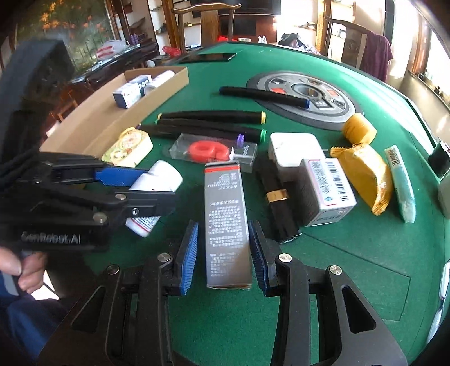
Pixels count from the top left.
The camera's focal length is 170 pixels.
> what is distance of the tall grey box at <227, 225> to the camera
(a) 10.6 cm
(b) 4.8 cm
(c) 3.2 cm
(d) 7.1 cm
(a) 10.6 cm
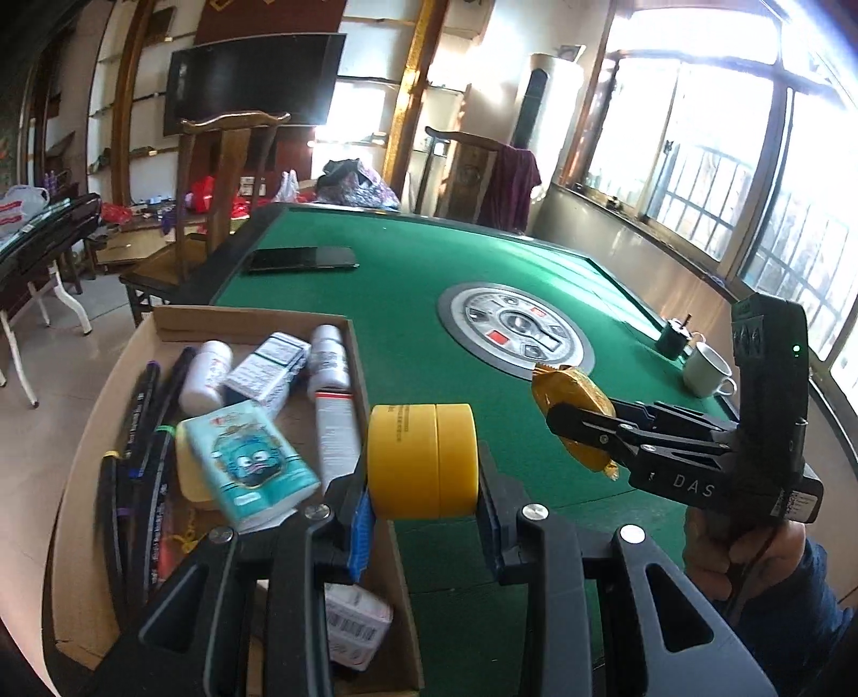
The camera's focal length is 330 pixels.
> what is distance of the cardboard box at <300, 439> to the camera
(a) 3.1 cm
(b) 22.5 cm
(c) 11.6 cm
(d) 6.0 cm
(b) 22.5 cm
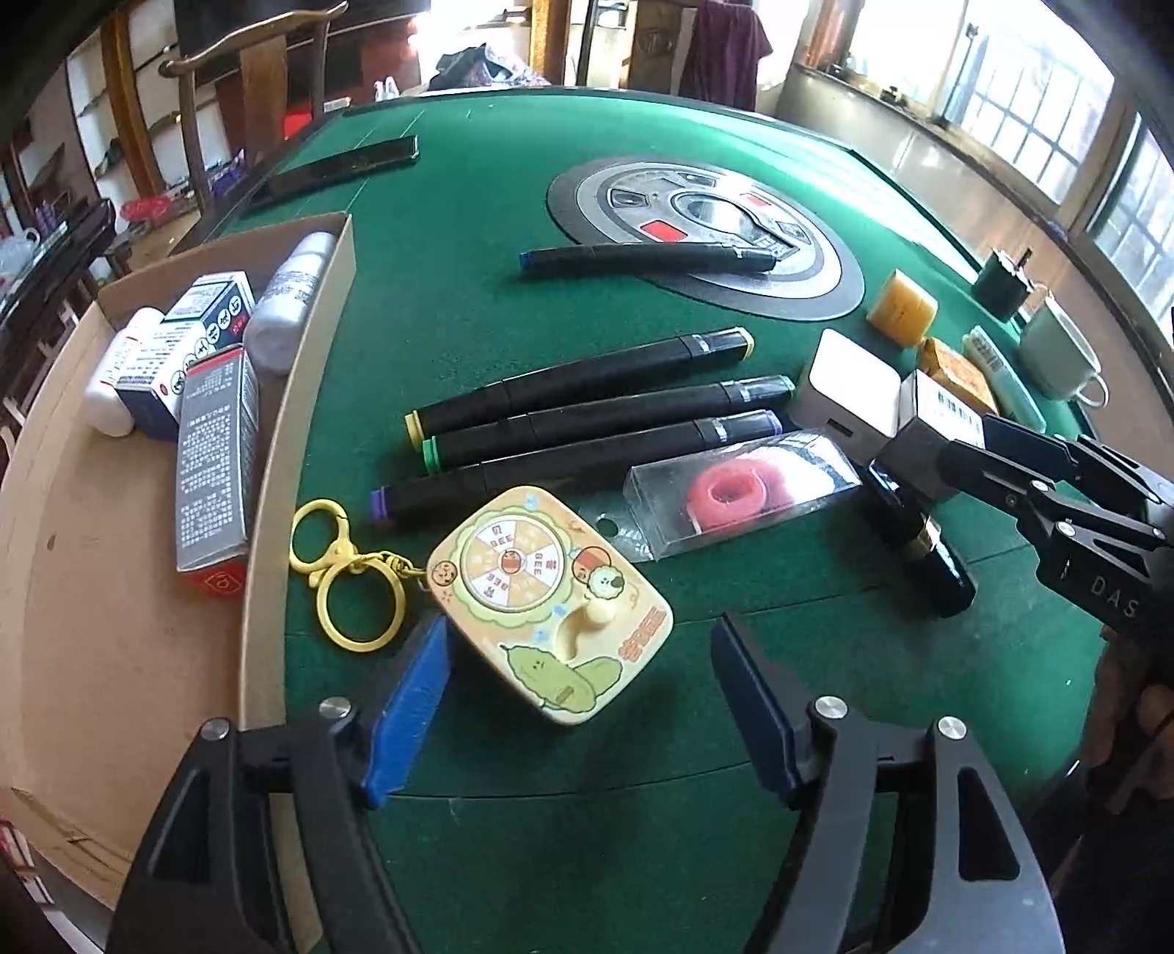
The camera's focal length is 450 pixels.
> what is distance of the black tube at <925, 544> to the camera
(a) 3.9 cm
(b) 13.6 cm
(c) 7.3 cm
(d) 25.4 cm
(b) 13.6 cm
